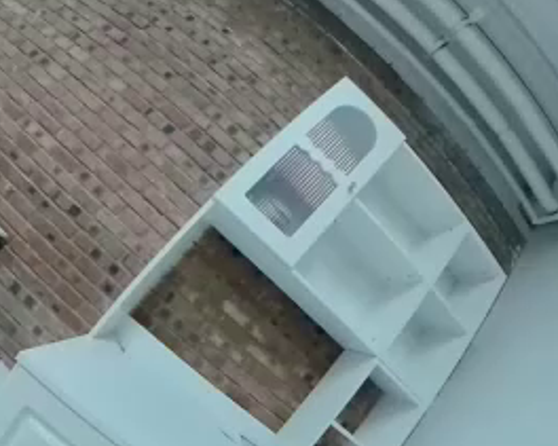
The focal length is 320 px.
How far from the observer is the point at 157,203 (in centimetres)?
117.4

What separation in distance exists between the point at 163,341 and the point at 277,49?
1367 millimetres

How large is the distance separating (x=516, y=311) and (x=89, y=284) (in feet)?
5.892

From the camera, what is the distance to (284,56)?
149.3cm

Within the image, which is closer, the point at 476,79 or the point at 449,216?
the point at 449,216

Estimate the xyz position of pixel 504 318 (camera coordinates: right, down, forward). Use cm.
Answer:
(104.9, 37.9, 126.1)

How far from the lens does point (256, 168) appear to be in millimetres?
956

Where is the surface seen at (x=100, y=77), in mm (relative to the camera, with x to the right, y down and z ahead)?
(-713, -637, 1237)

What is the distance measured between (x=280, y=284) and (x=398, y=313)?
0.434 meters

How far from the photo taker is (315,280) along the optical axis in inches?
46.93

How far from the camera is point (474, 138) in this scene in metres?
1.657

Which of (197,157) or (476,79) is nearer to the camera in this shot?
(197,157)

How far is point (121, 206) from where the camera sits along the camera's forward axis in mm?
1136

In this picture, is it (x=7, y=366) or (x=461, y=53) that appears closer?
(x=7, y=366)

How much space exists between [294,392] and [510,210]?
1.598 meters

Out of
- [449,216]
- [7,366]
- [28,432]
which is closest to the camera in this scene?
[28,432]

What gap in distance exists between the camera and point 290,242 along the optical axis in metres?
0.924

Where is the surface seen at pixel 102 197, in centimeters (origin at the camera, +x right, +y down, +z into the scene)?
(-64.7, -12.0, 112.5)

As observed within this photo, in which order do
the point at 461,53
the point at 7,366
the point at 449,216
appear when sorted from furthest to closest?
the point at 461,53 → the point at 449,216 → the point at 7,366

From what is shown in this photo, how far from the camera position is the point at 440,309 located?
1.103m

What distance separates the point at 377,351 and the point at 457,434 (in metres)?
0.496

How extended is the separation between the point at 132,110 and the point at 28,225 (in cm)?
58.9

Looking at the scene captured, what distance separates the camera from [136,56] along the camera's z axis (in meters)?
1.301
